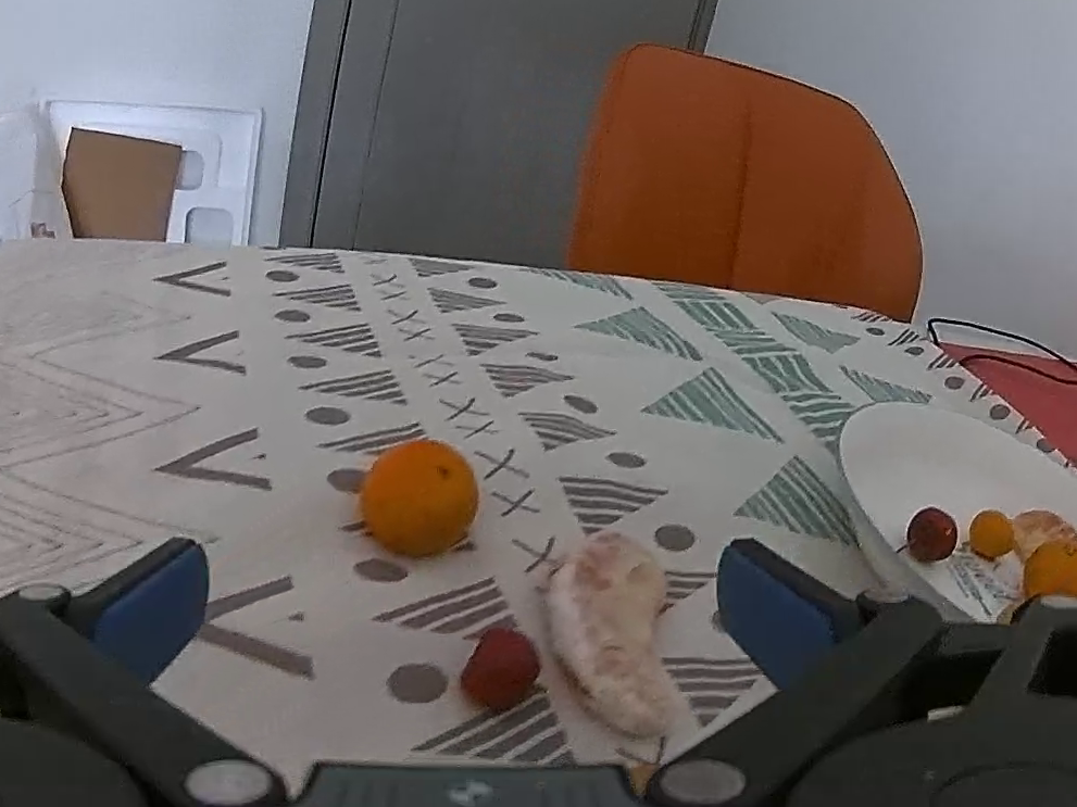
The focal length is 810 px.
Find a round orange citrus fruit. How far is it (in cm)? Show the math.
Pixel: (416, 495)
Opposite edges: (358, 498), (479, 498)
Span in the image = 479 - 358 = 121 px
Actual span: about 4.2 cm
Distance from the camera = focal length * actual span / span in the image = 810 * 4.2 / 121 = 28.1 cm
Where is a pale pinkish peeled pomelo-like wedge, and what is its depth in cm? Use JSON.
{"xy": [610, 630], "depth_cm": 24.5}
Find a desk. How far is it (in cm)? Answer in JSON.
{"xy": [41, 370], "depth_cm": 32.6}
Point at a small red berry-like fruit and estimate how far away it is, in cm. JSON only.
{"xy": [499, 668], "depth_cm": 22.3}
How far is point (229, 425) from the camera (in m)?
0.322
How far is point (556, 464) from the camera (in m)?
0.340
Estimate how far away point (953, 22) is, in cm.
104.3
